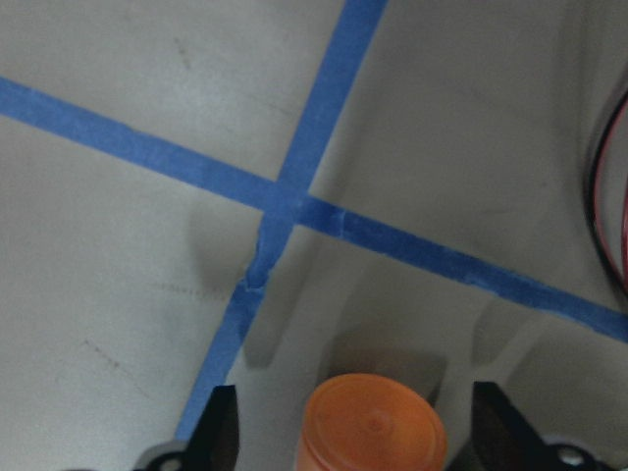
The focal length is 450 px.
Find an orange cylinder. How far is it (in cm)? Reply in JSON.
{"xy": [367, 422], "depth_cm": 14.4}
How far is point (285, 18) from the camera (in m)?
0.12
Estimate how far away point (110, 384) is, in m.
0.16
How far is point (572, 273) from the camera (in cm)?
15.5
